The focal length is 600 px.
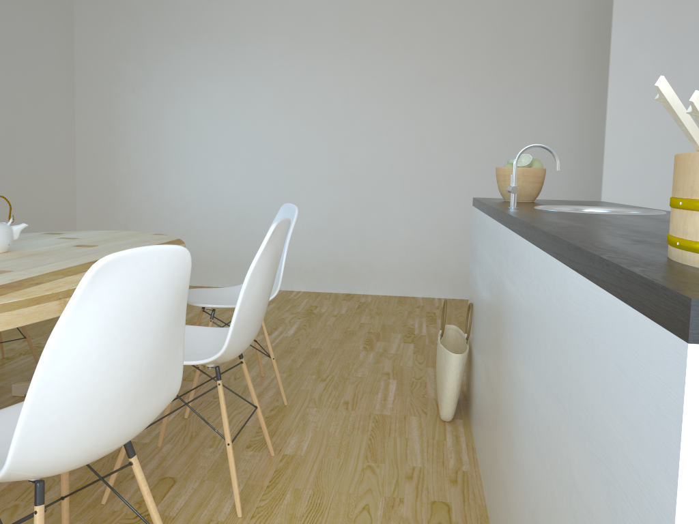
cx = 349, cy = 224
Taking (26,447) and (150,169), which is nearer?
(26,447)

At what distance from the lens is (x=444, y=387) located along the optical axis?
99.4 inches

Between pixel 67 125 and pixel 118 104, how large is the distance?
0.48 m

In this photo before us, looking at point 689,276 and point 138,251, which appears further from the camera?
point 138,251

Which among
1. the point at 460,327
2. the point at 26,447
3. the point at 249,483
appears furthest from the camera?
the point at 460,327

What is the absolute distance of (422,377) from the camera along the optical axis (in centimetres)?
314

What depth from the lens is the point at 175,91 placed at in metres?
5.33

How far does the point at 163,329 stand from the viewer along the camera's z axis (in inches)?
49.8

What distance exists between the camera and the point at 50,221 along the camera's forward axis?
5162mm

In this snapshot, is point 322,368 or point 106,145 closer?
point 322,368

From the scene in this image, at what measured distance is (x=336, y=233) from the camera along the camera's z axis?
5.26m

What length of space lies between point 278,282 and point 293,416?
0.58 meters

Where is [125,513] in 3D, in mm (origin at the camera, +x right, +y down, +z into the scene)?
(-681, 883, 1841)

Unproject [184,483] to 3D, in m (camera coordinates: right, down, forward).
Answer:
(-0.55, 0.87, 2.03)

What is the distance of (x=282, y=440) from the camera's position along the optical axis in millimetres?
2368

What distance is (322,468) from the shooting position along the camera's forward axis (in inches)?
84.7

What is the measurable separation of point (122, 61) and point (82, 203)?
4.38 feet

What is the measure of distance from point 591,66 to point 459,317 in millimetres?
2312

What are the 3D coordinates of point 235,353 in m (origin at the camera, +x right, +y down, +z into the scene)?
(-0.35, 0.40, 1.88)

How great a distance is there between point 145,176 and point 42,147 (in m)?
0.85

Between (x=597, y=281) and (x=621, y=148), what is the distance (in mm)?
3154

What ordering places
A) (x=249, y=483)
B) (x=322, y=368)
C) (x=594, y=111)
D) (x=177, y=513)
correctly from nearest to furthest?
1. (x=177, y=513)
2. (x=249, y=483)
3. (x=322, y=368)
4. (x=594, y=111)

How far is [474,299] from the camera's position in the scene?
261 cm
